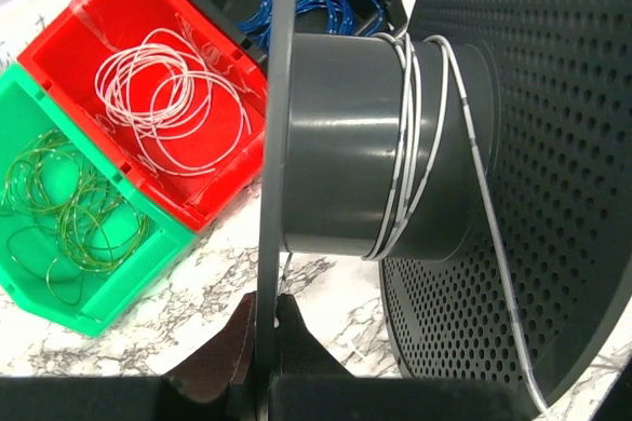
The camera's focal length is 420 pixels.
(1) To get my fingers lined up with the red tray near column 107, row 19, which way and how far do I move sideways? (in inches) Leave out the unit. Use signs: + is right.
Solution: -5.4
(2) The red tray: still ahead of the fingertips after they advance 20 inches in the direction they face? True or false?
Solution: False.
(3) Operator question: is the dark grey perforated plastic spool near column 559, row 41 to the gripper's left in this view? True or false?
Solution: False.
(4) Robot, how far forward along the approach axis is the dark grey perforated plastic spool near column 559, row 41 from your fingertips? (in inches) Leave out the unit.
Solution: 1.0
